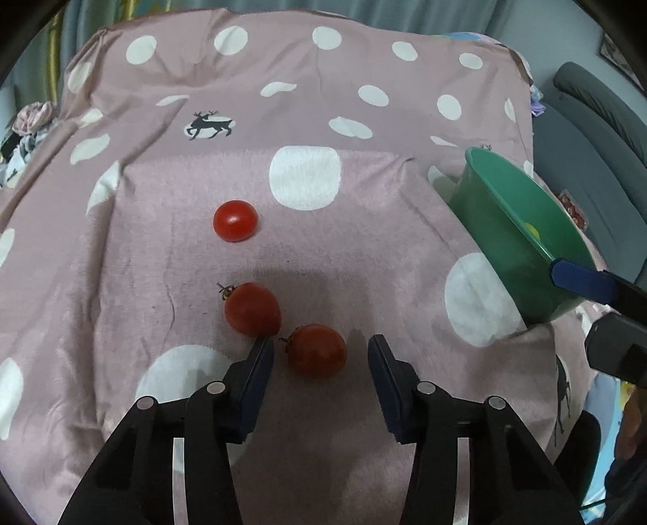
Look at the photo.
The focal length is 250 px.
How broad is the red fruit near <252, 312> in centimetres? 2.9
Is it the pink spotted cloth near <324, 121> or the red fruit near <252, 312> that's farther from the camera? pink spotted cloth
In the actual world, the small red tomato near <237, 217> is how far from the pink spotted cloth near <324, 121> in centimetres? 25.4
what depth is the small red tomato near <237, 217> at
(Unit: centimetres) 15.4
